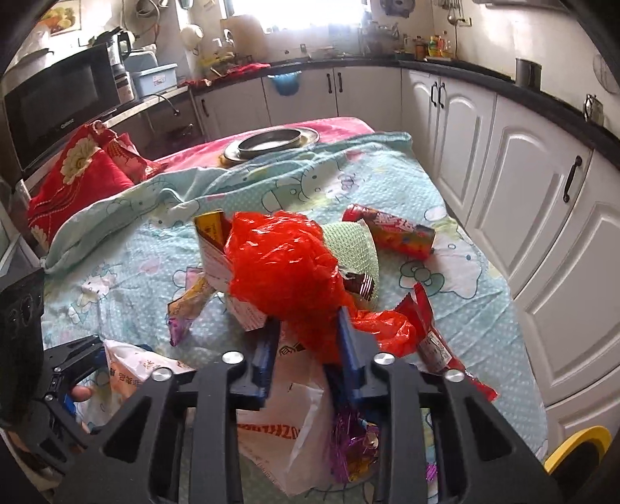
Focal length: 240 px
Between the green cloth @ (357, 248) and the flat white bag @ (286, 418), the nearer to the camera turns out to be the flat white bag.
Between the crumpled red plastic bag @ (282, 267) and the red tube @ (391, 232), the nearer to the camera turns out to be the crumpled red plastic bag.
Between the red wrapper @ (438, 337) and point (143, 342), the nearer to the camera turns out to be the red wrapper @ (438, 337).
Between point (301, 317) and point (105, 299), the nearer to the camera turns out to be point (301, 317).
